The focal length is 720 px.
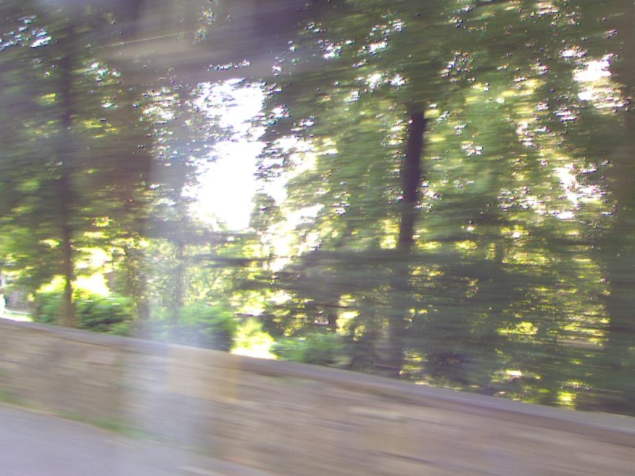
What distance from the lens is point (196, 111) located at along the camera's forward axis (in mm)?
2845

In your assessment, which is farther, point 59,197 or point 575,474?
point 59,197

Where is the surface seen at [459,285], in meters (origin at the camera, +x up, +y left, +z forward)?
(-0.61, -1.84, 9.21)

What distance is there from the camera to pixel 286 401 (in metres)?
5.40

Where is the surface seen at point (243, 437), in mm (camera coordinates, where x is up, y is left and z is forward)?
(-1535, 592, 5623)

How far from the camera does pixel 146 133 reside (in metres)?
9.55

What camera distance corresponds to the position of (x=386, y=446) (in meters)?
4.87

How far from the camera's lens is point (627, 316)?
6.62m

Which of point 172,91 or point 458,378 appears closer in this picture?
point 172,91

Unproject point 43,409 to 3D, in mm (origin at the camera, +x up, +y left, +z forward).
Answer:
(-1656, 2726, 7134)

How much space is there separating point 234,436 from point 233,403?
0.83 feet

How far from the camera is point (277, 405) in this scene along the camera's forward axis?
548 cm

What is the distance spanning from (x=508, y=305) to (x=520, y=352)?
77cm

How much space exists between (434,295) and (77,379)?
4.05m

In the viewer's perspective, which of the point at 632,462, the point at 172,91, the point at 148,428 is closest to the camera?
the point at 172,91

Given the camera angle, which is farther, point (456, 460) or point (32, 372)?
point (32, 372)

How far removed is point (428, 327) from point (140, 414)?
281 cm

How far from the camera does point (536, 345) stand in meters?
6.54

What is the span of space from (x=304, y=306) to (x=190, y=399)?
19.8 ft

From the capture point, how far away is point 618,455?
4040 mm

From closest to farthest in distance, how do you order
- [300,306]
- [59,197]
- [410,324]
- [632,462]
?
1. [632,462]
2. [410,324]
3. [300,306]
4. [59,197]

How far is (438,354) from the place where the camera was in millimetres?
6867

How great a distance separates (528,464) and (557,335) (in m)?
2.82
